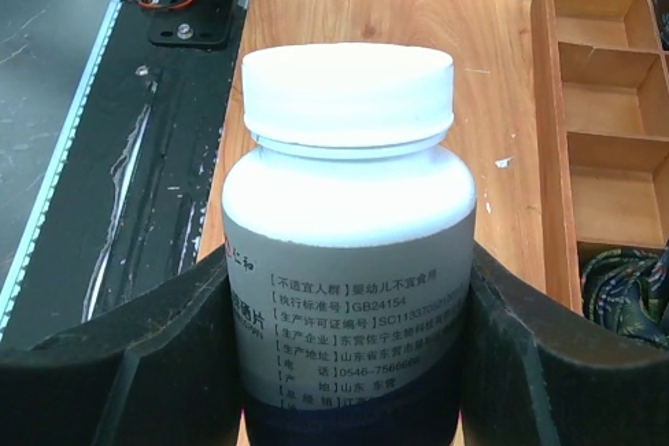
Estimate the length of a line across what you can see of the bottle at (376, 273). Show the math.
Real span ≈ 4.5 cm
Endpoints: (229, 273), (469, 273)
Apparent span = 469 - 229 = 240 px
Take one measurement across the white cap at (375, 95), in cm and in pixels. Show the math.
Real span ≈ 3.6 cm
Endpoints: (243, 95), (453, 95)
Apparent span = 453 - 243 = 210 px
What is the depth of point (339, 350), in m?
0.092
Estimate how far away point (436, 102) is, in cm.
8.9
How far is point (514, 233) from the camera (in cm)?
39.2
